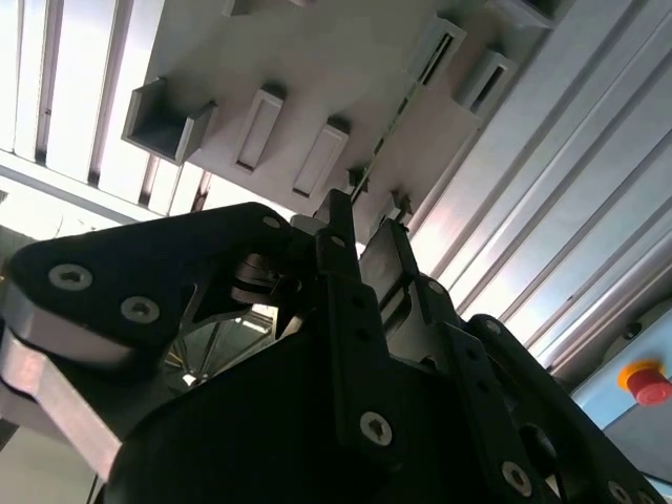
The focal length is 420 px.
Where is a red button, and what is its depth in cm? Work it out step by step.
Pixel: (649, 387)
Edge pixels: (649, 369), (649, 404)
Size in pixels = 404 − 369 = 35 px
True size ≈ 2.8 cm
Distance from the camera = focal length × true size ÷ size in pixels = 420 × 2.8 ÷ 35 = 33.6 cm
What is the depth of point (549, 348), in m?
0.39
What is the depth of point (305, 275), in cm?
11.5
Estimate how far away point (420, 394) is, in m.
0.09
